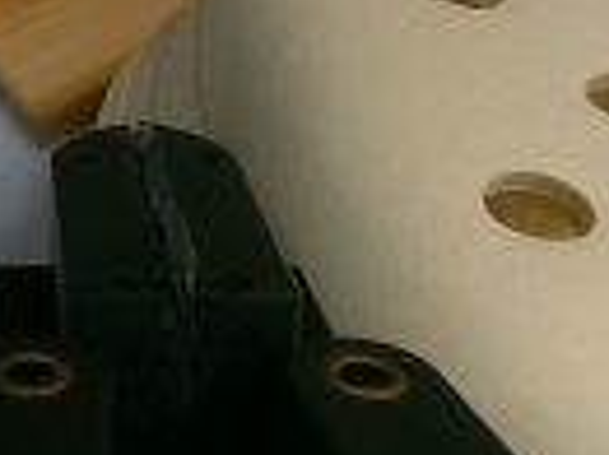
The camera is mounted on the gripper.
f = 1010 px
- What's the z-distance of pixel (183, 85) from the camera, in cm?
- about 15 centimeters
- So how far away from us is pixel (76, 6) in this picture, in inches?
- about 7 inches
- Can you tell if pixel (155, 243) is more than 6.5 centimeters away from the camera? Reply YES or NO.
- YES
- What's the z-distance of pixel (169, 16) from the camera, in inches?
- about 7 inches
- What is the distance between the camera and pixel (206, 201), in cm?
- about 9 centimeters
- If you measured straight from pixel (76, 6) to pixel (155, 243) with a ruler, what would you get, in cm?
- about 9 centimeters
